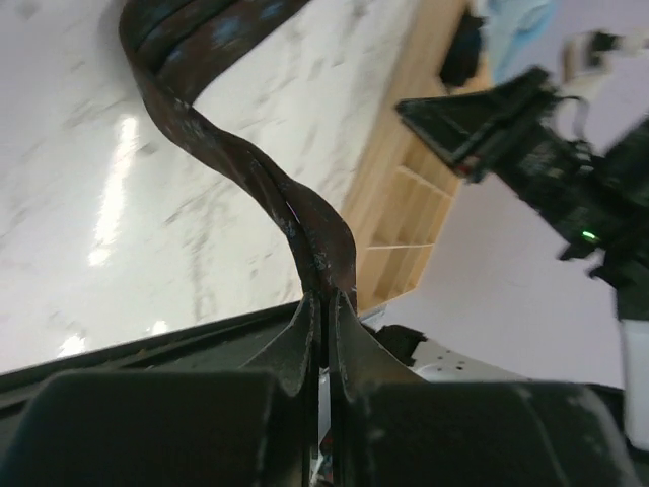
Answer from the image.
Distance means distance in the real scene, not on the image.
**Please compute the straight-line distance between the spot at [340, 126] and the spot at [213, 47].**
20.6 centimeters

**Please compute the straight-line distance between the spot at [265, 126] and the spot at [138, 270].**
14.8 centimeters

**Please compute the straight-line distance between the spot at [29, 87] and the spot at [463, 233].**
81.9 centimeters

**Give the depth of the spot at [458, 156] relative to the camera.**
34.3 centimeters

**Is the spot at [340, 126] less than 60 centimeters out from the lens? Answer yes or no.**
yes

